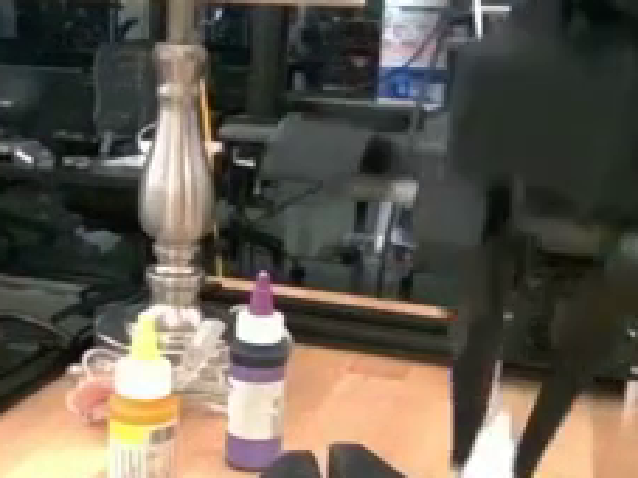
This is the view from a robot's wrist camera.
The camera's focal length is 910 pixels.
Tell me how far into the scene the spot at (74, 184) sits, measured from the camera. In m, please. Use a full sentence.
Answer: Seen from the camera, the spot at (74, 184) lies at a depth of 1.82 meters.
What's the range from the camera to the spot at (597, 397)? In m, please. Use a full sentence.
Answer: The range from the camera to the spot at (597, 397) is 0.72 meters.
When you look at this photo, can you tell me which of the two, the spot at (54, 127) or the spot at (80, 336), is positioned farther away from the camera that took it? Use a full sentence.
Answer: Measured from the camera, the farther of the spot at (54, 127) and the spot at (80, 336) is the spot at (54, 127).
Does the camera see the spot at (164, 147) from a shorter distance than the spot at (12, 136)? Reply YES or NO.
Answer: YES.
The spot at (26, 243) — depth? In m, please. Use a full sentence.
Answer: The spot at (26, 243) lies at roughly 2.87 meters from the camera.
